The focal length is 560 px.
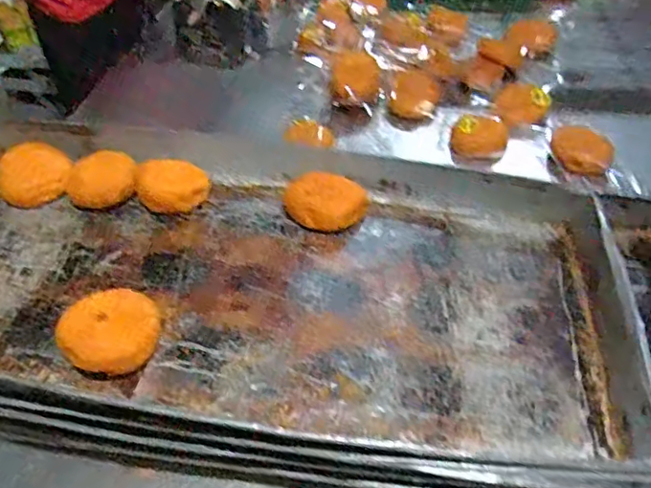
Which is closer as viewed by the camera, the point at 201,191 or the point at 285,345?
the point at 285,345

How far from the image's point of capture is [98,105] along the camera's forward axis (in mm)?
1392

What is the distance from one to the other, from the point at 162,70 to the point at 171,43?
6.9cm

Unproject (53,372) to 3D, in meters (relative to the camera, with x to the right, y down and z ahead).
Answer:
(-0.297, 0.140, 0.614)

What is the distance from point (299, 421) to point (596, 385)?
1.062 feet

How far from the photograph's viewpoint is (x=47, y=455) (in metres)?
0.612

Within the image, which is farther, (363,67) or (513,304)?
(363,67)

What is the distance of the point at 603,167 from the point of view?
993 mm

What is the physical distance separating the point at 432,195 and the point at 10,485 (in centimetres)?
62.4

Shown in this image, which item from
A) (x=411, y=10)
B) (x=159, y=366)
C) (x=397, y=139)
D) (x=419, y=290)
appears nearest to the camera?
(x=159, y=366)

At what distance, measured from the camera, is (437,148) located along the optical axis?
105.1 centimetres

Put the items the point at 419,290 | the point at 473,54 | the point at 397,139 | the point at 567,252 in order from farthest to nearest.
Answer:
1. the point at 473,54
2. the point at 397,139
3. the point at 567,252
4. the point at 419,290

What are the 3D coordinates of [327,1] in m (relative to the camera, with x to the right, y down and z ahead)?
(0.006, -0.582, 1.353)

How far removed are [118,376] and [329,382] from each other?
22.0cm

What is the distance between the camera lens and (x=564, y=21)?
4.360 ft

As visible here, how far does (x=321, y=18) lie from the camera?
53.43 inches

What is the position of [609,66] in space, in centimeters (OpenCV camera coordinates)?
(60.3, -37.7, 119.9)

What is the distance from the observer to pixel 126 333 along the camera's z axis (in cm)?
59.4

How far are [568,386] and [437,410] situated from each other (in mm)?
149

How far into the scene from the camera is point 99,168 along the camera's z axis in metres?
0.786

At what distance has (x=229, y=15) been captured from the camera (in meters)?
1.344

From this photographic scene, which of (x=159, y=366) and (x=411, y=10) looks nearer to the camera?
(x=159, y=366)

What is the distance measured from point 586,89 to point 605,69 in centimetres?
12.0
